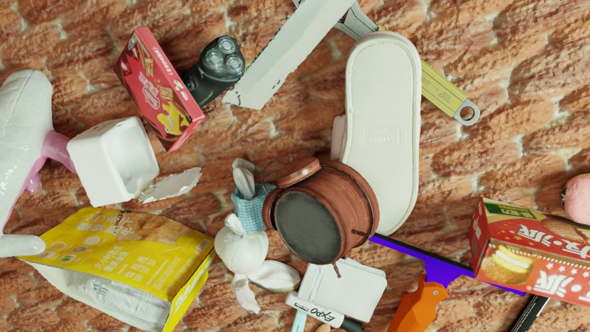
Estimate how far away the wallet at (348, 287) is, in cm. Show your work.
Opposite edges: (305, 272), (380, 299)
True size ≈ 11.4 cm
Size in the image = √((380 - 305)² + (299 - 272)²) = 80 px
Focal length ≈ 520 px
Distance from the camera = focal length · true size / size in the image = 520 · 11.4 / 80 = 74.1 cm
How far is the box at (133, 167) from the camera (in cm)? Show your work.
Opposite edges: (74, 168), (200, 168)
True size ≈ 16.7 cm
Size in the image = 200 - 74 = 126 px
Distance from the camera = focal length · true size / size in the image = 520 · 16.7 / 126 = 68.9 cm
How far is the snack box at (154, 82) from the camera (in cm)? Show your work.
Opposite edges: (127, 43), (188, 137)
True size ≈ 14.2 cm
Size in the image = √((188 - 127)² + (137 - 43)²) = 112 px
Distance from the camera = focal length · true size / size in the image = 520 · 14.2 / 112 = 65.9 cm
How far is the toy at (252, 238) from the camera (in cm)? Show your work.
Opposite edges: (236, 158), (287, 292)
True size ≈ 19.6 cm
Size in the image = √((287 - 236)² + (292 - 158)²) = 143 px
Distance from the camera = focal length · true size / size in the image = 520 · 19.6 / 143 = 71.3 cm
